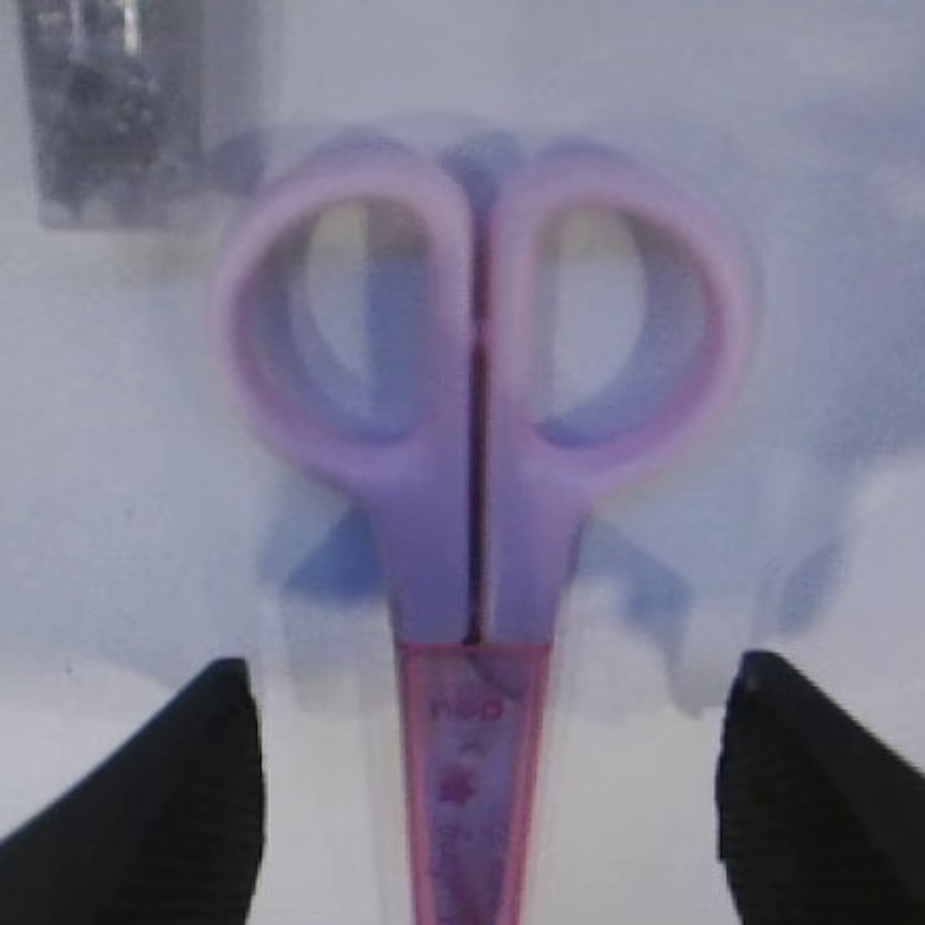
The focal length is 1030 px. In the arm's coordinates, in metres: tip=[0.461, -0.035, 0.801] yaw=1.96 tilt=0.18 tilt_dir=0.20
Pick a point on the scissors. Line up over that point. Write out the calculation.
Scissors: at (482, 548)
Where the gripper would land: (486, 675)
Error right in the picture ≈ -0.001 m
Error up in the picture ≈ 0.017 m
Picture right, in the arm's axes = (cos(yaw), sin(yaw)) = (cos(1.96), sin(1.96)) = (-0.379, 0.925)
Picture up, in the arm's axes = (-sin(yaw), cos(yaw)) = (-0.925, -0.379)
Move = error right × picture right + error up × picture up = -0.001 × (-0.379, 0.925) + 0.017 × (-0.925, -0.379) = (-0.015, -0.007) m
New position = tip + move = (0.461, -0.035) + (-0.015, -0.007) = (0.446, -0.042) m
Distance to move = √((-0.015)² + (-0.007)²) = 0.017 m
Lined up before moving (within 0.02 m)? 0.017 < 0.02, so yes
